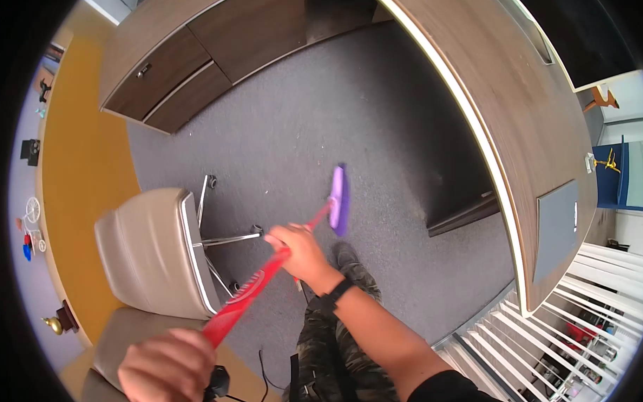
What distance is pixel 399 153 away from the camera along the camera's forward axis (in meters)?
1.084

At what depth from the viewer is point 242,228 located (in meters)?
1.038

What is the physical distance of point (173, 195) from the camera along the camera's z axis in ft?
1.738

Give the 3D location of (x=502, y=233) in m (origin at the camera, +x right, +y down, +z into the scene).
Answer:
(1.293, 0.234, 1.134)

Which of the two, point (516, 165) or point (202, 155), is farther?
point (202, 155)

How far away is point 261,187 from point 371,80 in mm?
815

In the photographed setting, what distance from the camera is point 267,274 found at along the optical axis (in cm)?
29.2

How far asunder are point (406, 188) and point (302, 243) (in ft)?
2.879

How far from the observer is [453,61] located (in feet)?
1.017

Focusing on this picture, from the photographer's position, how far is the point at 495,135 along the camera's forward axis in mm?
319

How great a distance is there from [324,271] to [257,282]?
13.8 centimetres

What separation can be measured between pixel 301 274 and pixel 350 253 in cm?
65.7

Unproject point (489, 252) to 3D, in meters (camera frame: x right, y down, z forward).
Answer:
(1.133, 0.355, 1.117)

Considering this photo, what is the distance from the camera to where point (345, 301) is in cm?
32.8

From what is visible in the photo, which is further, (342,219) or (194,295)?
(342,219)

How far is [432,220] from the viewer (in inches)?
42.58

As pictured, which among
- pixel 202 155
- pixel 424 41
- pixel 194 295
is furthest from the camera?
pixel 202 155

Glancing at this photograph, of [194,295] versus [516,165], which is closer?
[516,165]

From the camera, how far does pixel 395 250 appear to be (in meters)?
1.079

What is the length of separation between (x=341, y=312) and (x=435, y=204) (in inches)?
37.97

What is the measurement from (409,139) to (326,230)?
67.2 cm

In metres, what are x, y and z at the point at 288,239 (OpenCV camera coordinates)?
(-0.057, 0.067, 0.369)

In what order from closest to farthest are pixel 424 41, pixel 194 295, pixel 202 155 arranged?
pixel 424 41, pixel 194 295, pixel 202 155
